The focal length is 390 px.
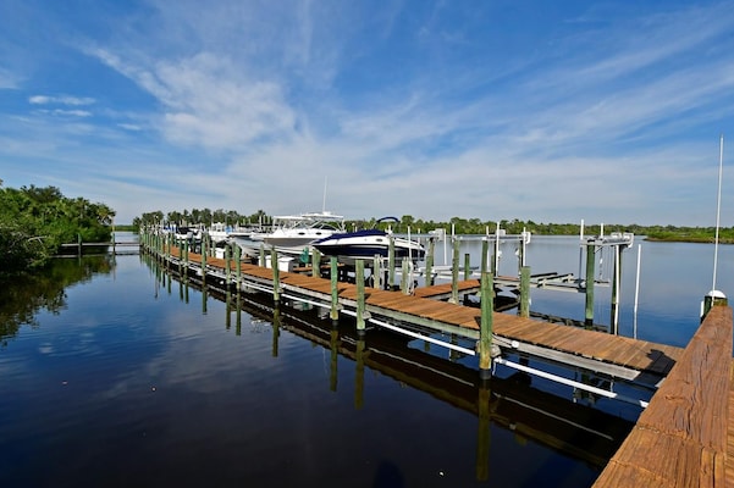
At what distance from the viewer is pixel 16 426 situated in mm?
6556

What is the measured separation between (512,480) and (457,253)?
8.73 meters

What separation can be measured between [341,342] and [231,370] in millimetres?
3405

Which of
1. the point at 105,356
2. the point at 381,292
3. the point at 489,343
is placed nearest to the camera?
the point at 489,343

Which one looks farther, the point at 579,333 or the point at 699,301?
the point at 699,301

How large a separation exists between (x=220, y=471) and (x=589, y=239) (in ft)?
43.3

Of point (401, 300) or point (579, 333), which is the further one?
point (401, 300)

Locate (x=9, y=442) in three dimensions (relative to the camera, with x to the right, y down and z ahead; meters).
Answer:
(-5.69, 3.16, 6.07)

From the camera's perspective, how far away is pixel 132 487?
5.09m

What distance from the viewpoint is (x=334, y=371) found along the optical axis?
30.9 ft

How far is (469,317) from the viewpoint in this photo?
30.6ft

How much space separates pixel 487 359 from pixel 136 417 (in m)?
6.79

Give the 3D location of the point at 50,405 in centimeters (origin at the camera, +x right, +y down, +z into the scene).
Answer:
(-605, 310, 731)

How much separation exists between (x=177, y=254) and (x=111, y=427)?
27027 mm

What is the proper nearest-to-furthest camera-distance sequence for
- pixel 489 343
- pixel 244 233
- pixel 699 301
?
pixel 489 343, pixel 699 301, pixel 244 233

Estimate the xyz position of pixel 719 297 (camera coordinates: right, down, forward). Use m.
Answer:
(6.85, 1.04, 7.60)

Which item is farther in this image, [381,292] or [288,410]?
[381,292]

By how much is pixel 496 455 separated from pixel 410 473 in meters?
1.50

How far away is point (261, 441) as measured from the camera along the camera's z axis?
244 inches

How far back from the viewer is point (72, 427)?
21.4 feet

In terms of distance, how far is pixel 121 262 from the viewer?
3596cm

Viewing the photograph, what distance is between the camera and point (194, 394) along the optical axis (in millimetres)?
7878

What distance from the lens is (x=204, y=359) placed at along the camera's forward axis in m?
10.0
